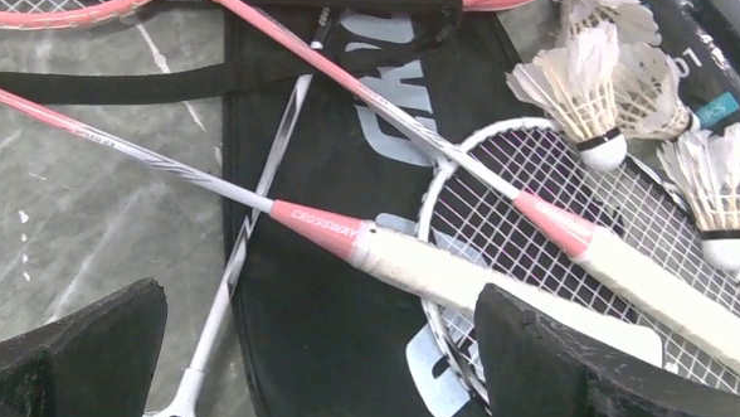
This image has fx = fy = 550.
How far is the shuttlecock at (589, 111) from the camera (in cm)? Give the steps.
Actual size ≈ 8.0 cm
Edges: (557, 47), (616, 166)
Size in pixels = √((616 - 557)² + (166 - 47)²) = 133 px
Distance = focal length × actual size / size in pixels = 550 × 8.0 / 133 = 33.1 cm
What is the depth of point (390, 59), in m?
0.319
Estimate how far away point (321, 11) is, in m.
0.320
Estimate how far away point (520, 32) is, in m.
0.395
